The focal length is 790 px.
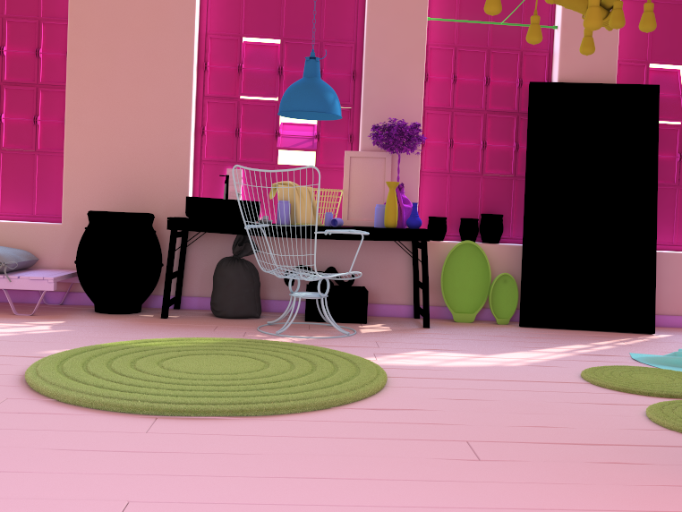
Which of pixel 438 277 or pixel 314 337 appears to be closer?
pixel 314 337

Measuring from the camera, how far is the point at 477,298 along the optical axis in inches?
280

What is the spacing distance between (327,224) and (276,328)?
3.48 feet

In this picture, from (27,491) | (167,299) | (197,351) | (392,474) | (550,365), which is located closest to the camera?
(27,491)

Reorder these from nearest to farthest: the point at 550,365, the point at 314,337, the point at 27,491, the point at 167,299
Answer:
the point at 27,491 < the point at 550,365 < the point at 314,337 < the point at 167,299

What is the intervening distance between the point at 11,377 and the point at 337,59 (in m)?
4.33

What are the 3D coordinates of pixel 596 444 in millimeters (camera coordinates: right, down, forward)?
(1064, 784, 3272)

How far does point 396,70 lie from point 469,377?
11.4 ft

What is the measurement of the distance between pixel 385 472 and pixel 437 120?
5.03 meters

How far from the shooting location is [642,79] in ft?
24.3

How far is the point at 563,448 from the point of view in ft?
10.5

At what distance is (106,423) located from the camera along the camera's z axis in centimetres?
331

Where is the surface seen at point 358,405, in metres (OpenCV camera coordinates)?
(0.08, 0.71, 3.78)

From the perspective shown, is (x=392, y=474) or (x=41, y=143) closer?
(x=392, y=474)

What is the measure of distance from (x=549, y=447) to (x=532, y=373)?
157 cm

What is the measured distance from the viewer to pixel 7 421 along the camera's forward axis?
329 cm

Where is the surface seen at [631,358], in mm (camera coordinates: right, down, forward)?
(2031, 717, 5483)

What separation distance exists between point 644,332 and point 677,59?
2683 mm

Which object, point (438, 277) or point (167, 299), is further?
point (438, 277)

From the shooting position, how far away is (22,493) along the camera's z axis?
2.49m

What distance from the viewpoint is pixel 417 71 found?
711 cm

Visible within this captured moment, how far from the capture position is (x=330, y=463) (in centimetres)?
288

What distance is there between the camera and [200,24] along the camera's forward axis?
7.21 meters
